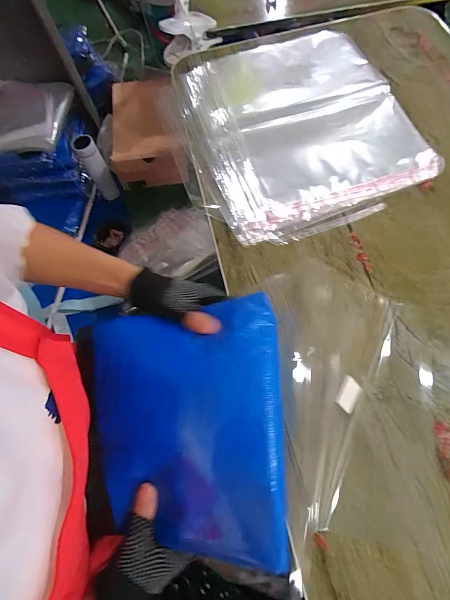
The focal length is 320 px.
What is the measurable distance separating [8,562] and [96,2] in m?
2.325

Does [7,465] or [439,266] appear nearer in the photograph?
[7,465]

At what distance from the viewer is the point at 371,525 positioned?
37.2 centimetres

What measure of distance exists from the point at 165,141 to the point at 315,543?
3.613 feet

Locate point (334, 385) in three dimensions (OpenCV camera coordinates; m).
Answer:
(0.139, 0.108, 0.410)

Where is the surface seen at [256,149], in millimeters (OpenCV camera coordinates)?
(57, -277, 599)

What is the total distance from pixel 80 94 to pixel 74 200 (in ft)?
1.240

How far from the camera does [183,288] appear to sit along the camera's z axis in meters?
0.387

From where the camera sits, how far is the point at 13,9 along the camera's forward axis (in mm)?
921

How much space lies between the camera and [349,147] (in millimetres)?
572

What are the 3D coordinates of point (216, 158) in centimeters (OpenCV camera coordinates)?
(-1.5, -26.4, 60.6)

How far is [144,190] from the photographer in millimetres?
1195

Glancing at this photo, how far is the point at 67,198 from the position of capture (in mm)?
1116

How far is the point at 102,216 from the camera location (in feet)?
3.965

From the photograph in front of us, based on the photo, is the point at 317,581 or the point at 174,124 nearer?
the point at 317,581

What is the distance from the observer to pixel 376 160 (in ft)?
1.846

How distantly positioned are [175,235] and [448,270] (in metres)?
0.815

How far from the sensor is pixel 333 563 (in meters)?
0.362

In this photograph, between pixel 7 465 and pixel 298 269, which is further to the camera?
pixel 298 269

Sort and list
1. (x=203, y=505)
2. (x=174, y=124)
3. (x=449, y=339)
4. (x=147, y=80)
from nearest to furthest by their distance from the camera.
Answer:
1. (x=203, y=505)
2. (x=449, y=339)
3. (x=174, y=124)
4. (x=147, y=80)

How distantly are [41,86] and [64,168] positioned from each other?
13.84 inches

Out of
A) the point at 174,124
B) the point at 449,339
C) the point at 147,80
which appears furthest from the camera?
the point at 147,80

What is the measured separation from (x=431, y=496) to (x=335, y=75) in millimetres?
740
